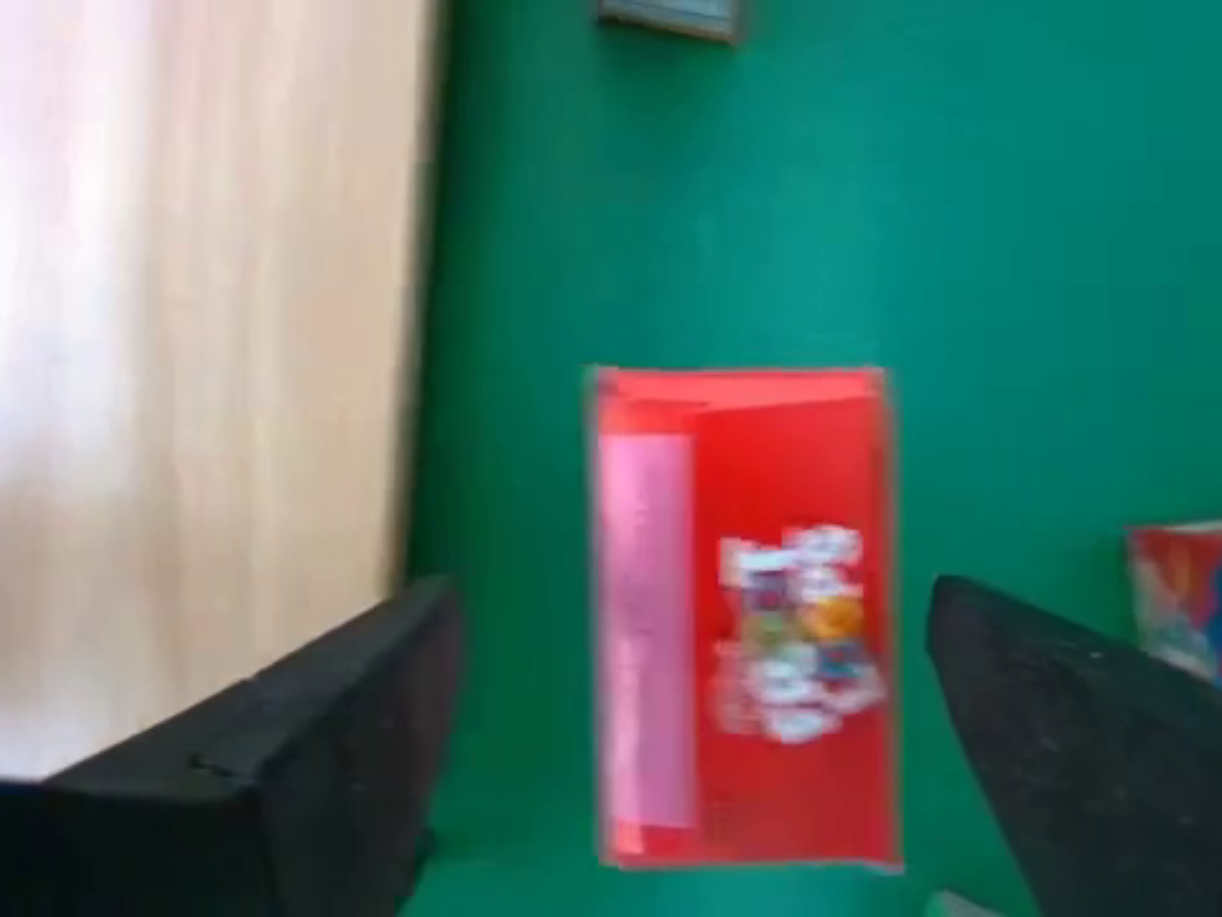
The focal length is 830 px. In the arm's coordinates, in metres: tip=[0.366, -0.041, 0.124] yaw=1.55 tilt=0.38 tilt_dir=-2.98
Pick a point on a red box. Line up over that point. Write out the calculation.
Red box: at (752, 717)
Spot straight below the gripper: (702, 609)
Gap right in the image ≈ 0.006 m
Gap up in the image ≈ -0.015 m
Image right, in the arm's axes = (cos(yaw), sin(yaw)) = (cos(1.55), sin(1.55)) = (0.021, 1.000)
Image up, in the arm's axes = (-sin(yaw), cos(yaw)) = (-1.000, 0.021)
Move = gap right × image right + gap up × image up = 0.006 × (0.021, 1.000) + (-0.015) × (-1.000, 0.021) = (0.015, 0.006) m
New position = tip + move = (0.366, -0.041) + (0.015, 0.006) = (0.381, -0.035) m
Distance to move = √(0.015² + 0.006²) = 0.016 m
Lined up before moving (within 0.02 m)? 0.016 < 0.02, so yes
